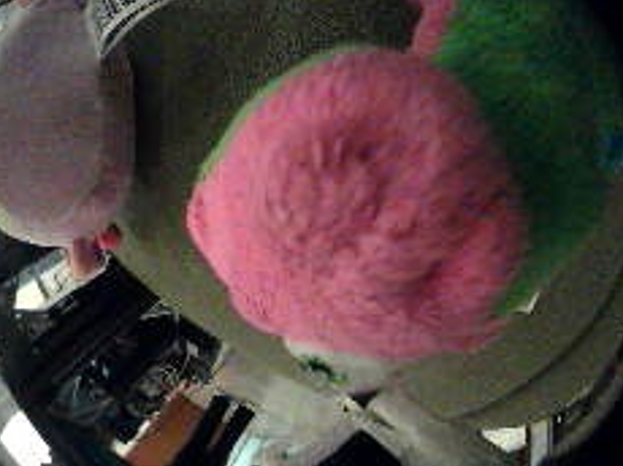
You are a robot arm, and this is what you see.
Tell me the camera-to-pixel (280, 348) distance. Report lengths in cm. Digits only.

13.9

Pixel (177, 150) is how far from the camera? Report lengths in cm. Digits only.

8.0

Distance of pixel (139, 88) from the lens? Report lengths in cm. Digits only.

6.6

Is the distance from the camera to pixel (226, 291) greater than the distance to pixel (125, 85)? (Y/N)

Y

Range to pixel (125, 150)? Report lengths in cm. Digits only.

5.9

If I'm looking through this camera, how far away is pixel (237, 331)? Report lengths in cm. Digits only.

14.9

